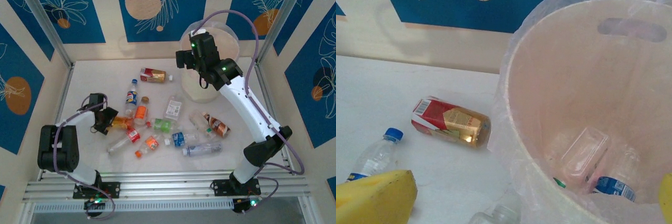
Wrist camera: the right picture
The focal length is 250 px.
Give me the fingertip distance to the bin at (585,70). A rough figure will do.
30cm
